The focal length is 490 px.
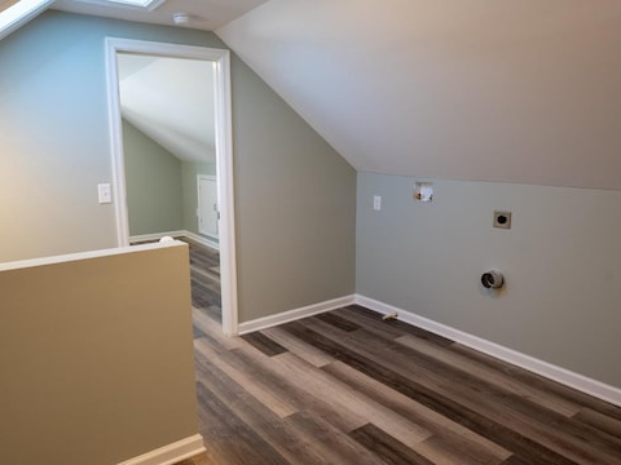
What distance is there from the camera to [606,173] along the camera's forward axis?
252 centimetres

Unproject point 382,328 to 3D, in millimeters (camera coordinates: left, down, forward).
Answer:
(-525, 712, 3638)

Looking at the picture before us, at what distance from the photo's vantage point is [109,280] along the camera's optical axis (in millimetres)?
1807

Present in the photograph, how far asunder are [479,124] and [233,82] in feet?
5.17

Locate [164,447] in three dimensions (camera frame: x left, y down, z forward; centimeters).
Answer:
(63, 94, 207)

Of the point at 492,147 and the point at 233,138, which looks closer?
the point at 492,147

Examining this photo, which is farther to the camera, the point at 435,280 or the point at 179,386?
the point at 435,280

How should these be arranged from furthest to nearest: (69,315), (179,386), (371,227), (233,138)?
(371,227) → (233,138) → (179,386) → (69,315)

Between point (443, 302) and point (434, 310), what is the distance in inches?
4.2

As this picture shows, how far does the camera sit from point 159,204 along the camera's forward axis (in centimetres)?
648

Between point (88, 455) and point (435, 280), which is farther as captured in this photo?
point (435, 280)

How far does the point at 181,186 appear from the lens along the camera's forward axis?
262 inches

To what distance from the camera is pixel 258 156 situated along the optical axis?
341 centimetres

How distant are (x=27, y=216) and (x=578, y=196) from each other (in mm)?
2998

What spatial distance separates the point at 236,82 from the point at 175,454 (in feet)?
7.50

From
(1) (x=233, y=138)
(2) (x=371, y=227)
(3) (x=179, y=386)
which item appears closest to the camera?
(3) (x=179, y=386)

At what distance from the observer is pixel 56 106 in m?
2.57

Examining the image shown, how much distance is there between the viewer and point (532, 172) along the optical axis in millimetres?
2796

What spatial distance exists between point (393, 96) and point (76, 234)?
6.51 ft

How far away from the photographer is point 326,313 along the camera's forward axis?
3.97 metres

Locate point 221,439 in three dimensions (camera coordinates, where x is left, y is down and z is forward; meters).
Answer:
(0.42, 0.98, 2.27)

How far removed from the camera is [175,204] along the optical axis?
6.62 metres

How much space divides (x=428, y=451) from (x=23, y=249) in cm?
232
